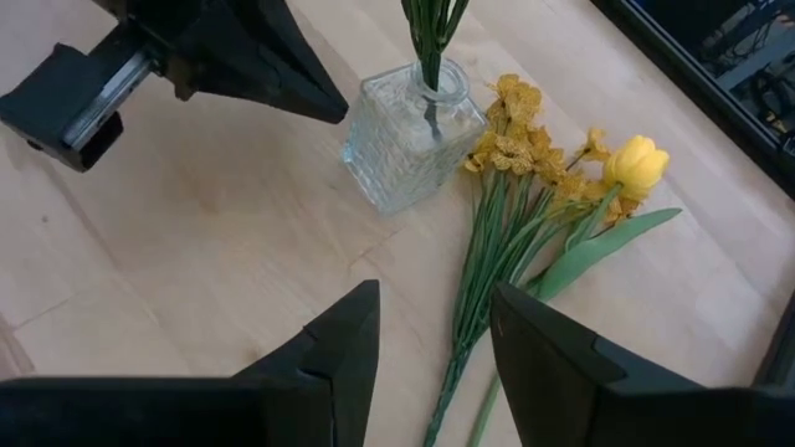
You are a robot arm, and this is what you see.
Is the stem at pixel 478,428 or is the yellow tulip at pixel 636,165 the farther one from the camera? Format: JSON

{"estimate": "yellow tulip"}

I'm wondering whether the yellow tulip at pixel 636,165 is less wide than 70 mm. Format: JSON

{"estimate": true}

